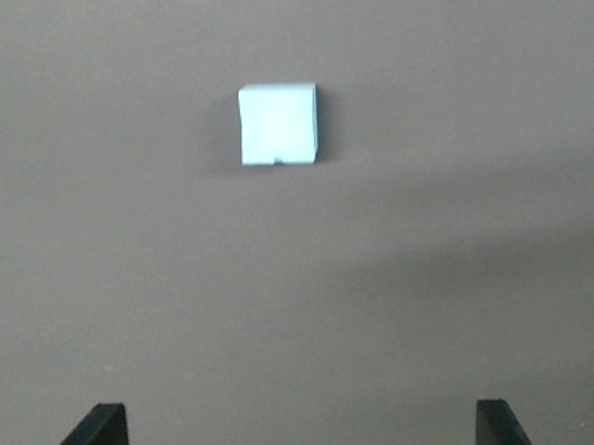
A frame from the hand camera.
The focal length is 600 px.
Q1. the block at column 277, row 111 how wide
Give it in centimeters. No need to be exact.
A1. Somewhere near 6 cm.

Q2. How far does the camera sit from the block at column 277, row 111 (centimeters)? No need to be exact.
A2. Roughly 48 cm.

